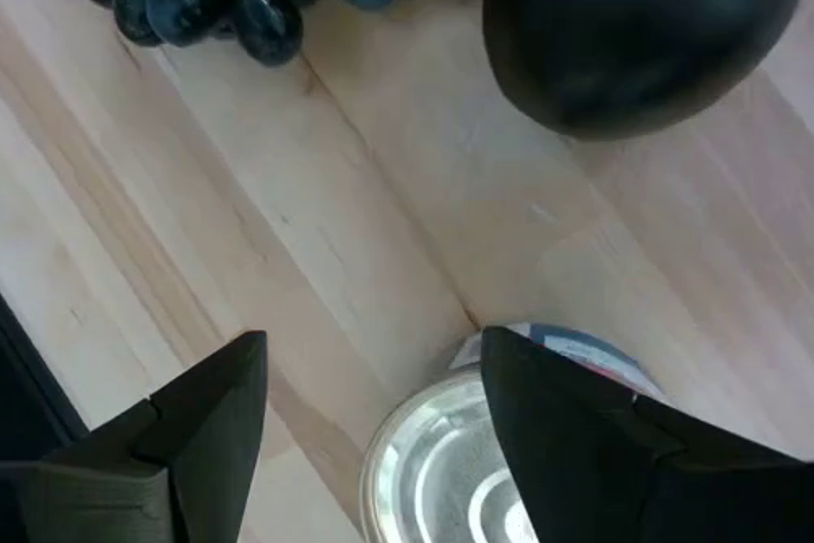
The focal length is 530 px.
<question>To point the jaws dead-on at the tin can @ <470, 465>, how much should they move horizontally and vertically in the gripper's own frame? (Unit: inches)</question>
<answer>Right: 0.9 inches and down: 1.4 inches.</answer>
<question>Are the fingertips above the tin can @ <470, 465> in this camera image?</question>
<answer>Yes.</answer>
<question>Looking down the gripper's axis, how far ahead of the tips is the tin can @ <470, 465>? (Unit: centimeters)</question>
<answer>0.9 centimeters.</answer>
